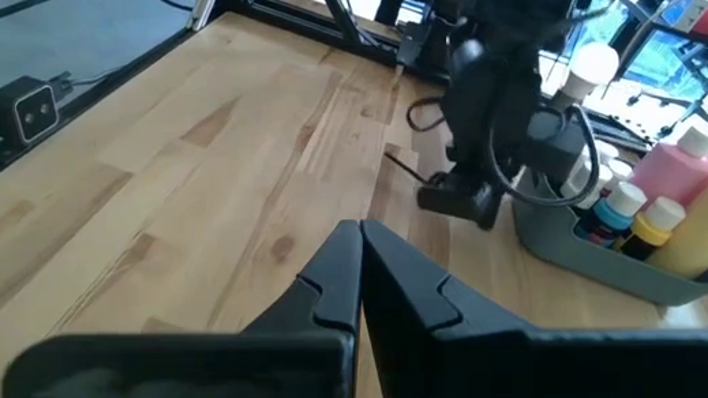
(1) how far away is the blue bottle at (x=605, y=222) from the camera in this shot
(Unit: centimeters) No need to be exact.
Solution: 43 centimeters, roughly.
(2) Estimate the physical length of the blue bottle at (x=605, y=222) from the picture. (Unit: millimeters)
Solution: About 67 millimeters, I think.
